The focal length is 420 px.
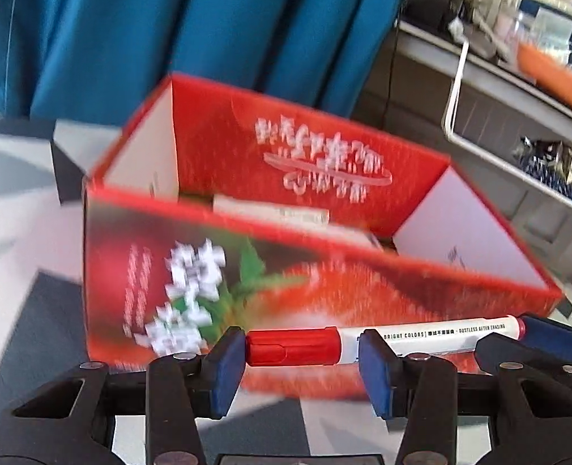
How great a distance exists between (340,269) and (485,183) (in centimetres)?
97.5

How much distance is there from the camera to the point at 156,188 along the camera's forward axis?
318 millimetres

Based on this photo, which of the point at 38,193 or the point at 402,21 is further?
the point at 402,21

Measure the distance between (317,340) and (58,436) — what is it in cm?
10.9

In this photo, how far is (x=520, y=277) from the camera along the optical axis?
11.52 inches

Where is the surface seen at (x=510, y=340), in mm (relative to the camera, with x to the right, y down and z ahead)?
(100, 48, 167)

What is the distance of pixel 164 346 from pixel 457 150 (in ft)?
3.210

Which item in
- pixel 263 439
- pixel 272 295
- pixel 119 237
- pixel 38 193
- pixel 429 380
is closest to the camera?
pixel 429 380

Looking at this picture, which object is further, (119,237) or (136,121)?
(136,121)

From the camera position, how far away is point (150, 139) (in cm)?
30.0

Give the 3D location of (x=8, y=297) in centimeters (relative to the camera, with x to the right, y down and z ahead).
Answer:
(-20.4, 4.7, 26.1)

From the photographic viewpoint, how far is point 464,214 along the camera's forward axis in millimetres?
383

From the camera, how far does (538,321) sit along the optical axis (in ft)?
0.635

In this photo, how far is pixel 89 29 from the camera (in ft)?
1.287

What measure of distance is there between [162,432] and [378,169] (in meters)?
0.396

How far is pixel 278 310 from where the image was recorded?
8.99 inches

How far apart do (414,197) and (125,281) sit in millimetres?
337

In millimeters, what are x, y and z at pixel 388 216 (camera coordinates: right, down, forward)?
(114, -18, 464)

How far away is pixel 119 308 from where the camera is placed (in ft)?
0.730

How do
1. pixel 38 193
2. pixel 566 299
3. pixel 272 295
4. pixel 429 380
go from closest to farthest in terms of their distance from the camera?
pixel 429 380 → pixel 272 295 → pixel 38 193 → pixel 566 299

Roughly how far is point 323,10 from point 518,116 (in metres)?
0.390

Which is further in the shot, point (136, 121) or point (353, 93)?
point (353, 93)

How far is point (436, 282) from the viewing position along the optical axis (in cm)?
22.6
